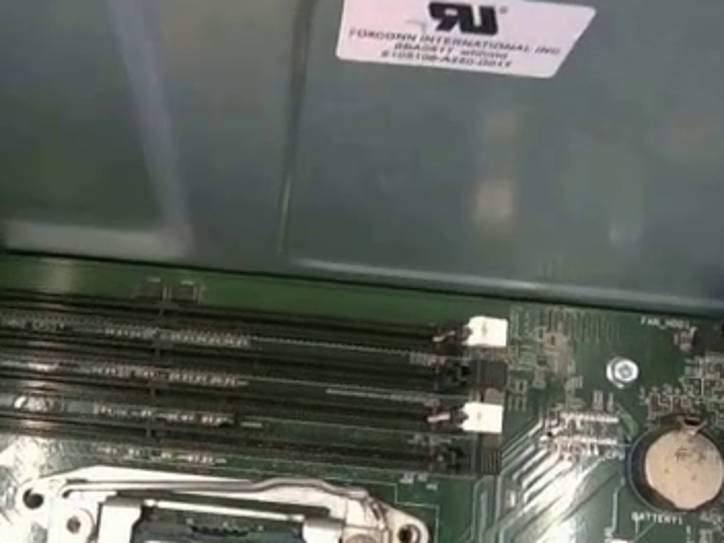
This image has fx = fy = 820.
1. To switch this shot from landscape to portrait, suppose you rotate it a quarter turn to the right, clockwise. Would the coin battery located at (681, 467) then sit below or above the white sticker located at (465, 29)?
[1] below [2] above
1
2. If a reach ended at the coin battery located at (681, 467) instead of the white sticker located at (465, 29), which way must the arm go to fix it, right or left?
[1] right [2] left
2
